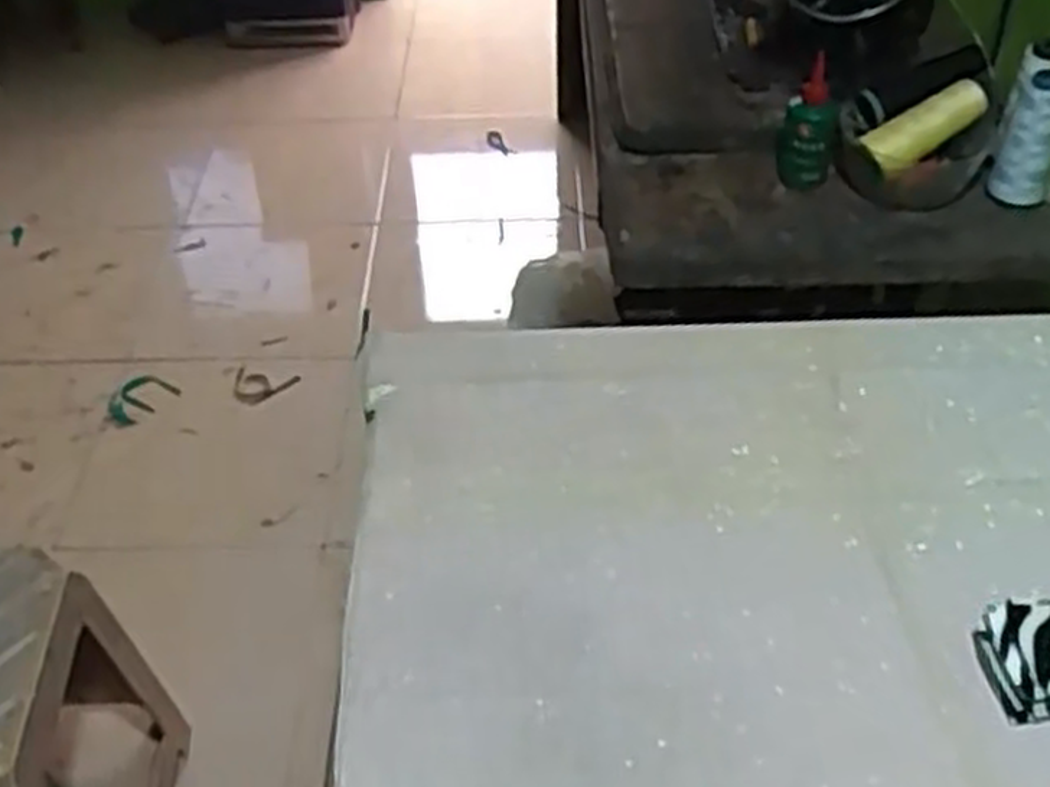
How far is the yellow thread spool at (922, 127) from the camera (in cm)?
93.4
